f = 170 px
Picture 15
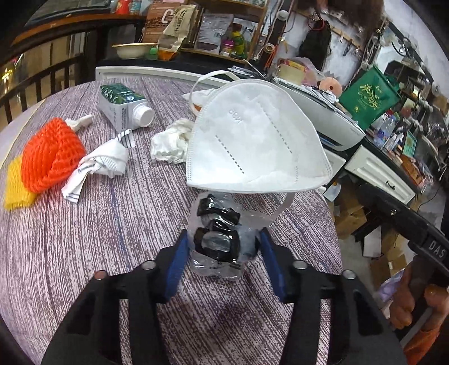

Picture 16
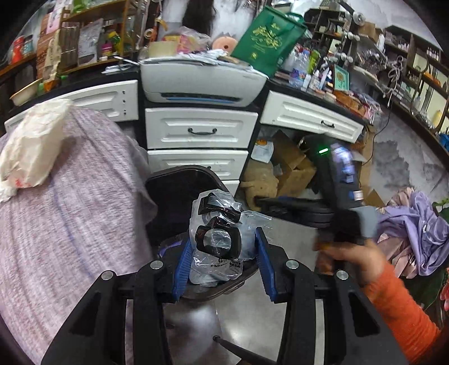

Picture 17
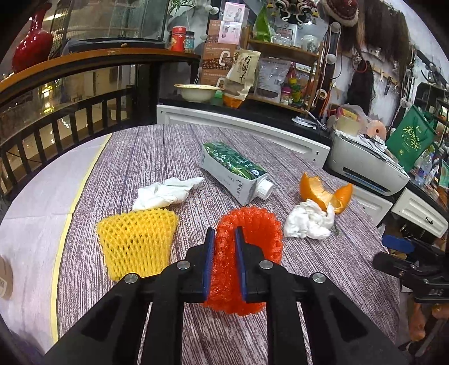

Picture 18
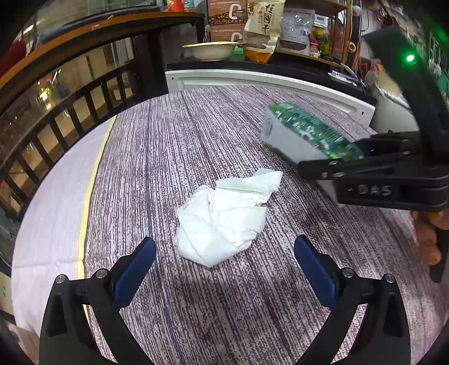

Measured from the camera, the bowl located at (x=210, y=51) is 17 inches away.
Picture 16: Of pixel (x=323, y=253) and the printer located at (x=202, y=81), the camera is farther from the printer located at (x=202, y=81).
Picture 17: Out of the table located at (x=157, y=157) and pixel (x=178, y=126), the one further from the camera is pixel (x=178, y=126).
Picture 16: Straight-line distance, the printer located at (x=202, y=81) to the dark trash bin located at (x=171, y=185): 13 inches.
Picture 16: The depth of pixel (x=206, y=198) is 5 inches.
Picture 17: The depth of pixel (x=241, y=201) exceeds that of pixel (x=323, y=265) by 3 inches.
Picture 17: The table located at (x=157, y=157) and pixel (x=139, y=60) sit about 30 inches from each other.
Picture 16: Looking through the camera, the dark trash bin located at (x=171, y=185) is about 17 inches away.
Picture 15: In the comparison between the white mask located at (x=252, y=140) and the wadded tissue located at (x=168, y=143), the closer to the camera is the white mask.
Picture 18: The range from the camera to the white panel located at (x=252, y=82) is 19 inches.
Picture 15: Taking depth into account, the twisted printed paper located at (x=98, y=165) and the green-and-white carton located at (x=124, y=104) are 4 inches apart.
